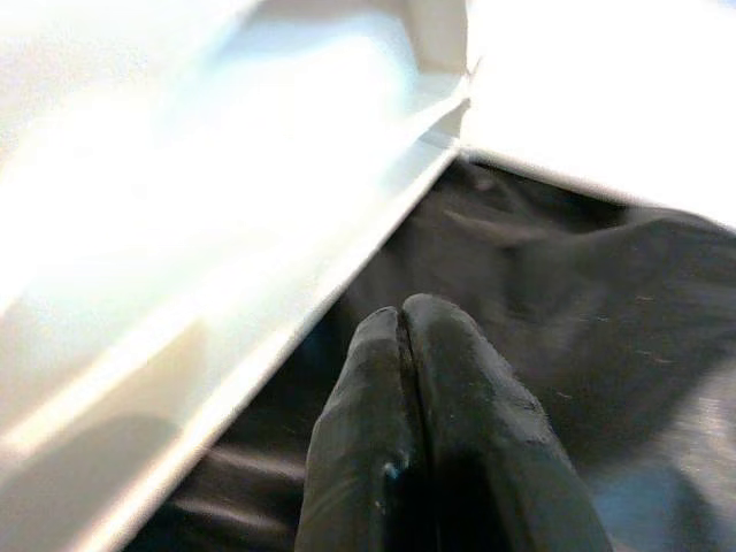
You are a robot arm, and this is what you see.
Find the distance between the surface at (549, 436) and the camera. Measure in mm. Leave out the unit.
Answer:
60
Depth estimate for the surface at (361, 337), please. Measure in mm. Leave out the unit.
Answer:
83
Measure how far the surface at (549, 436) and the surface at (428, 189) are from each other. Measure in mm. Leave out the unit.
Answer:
300
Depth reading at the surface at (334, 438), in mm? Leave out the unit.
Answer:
61
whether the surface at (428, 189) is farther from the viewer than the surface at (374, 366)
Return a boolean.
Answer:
true
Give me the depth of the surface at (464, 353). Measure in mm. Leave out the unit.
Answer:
70
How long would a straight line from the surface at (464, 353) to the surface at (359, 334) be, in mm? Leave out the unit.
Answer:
23
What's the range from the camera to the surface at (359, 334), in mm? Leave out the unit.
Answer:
86
